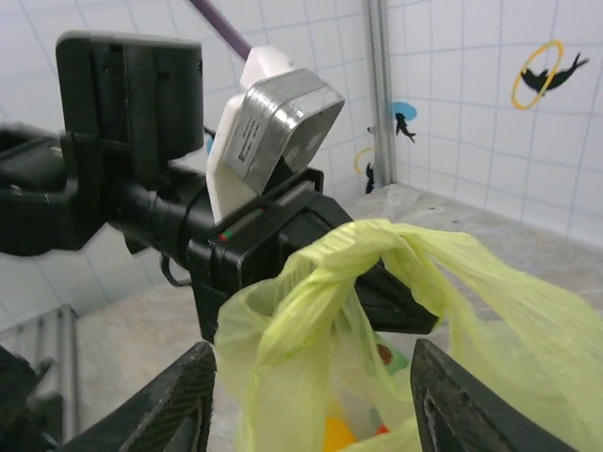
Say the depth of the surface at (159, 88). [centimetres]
18.1cm
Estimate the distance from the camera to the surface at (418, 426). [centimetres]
8.7cm
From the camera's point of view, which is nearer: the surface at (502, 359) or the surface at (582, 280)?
the surface at (502, 359)
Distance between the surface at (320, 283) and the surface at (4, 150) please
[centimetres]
21.6cm
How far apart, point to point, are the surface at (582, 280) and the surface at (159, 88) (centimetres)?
56.6cm
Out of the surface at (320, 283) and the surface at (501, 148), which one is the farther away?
the surface at (501, 148)
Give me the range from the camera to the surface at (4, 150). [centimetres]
21.8cm
